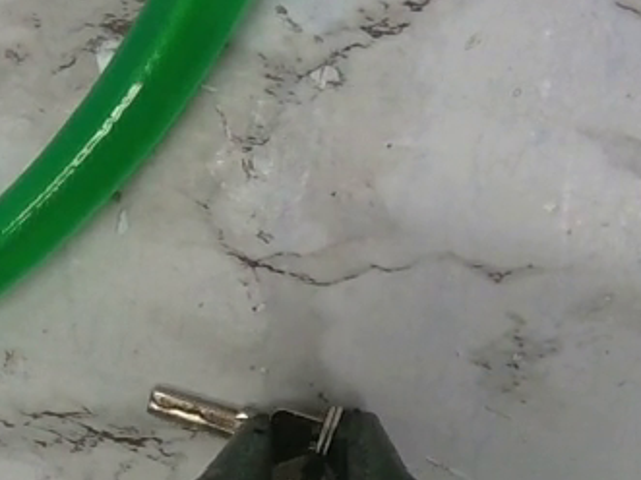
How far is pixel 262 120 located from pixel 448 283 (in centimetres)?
4.3

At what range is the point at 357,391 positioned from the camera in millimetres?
146

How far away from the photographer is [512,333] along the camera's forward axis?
138mm

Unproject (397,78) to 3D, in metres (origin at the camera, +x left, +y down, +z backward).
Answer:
(-0.012, -0.025, -0.124)

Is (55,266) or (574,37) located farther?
(55,266)

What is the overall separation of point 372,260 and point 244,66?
0.128ft

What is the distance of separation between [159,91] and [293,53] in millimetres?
22

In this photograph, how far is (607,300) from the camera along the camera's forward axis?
5.25 inches

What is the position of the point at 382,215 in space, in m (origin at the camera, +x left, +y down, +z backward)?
(-0.011, -0.004, -0.132)

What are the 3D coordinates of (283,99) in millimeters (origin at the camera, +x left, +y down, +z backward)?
(6, -22, -127)

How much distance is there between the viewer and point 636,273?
13.1 cm

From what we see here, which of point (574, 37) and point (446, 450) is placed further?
point (446, 450)

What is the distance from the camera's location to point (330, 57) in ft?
0.407

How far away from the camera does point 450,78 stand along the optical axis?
12.3 cm

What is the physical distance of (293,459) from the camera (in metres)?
0.148

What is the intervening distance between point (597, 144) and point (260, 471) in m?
0.075

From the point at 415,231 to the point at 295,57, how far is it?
35mm

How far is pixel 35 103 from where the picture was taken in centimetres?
13.2

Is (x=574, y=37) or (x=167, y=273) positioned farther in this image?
(x=167, y=273)

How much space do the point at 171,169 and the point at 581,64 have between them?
0.069 meters

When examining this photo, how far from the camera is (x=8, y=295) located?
147 mm
